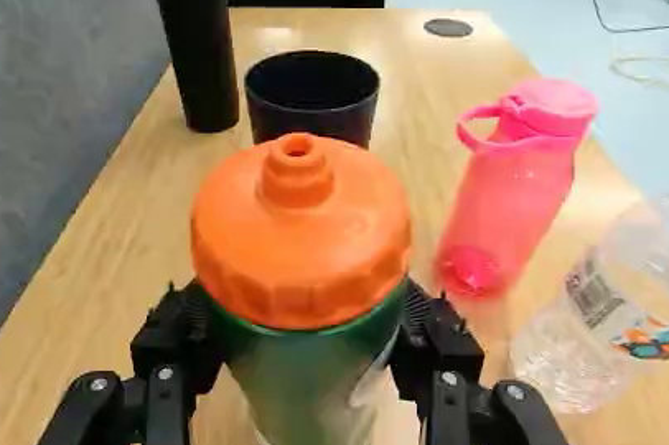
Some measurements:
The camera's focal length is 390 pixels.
In a left-to-right scan of the image, is the pink bottle at (516, 180) met before or after the midpoint?
(1) before
(2) after
2
If a bug swapped left and right in a detector, which object would it wrongly call the right one, the black cup or the pink bottle at (516, 180)?
(1) the black cup
(2) the pink bottle
1
A graduated filter darkens the photo progressively toward its top edge. Which of the black cup or the pink bottle at (516, 180) gets darkened more?
(1) the pink bottle
(2) the black cup
2
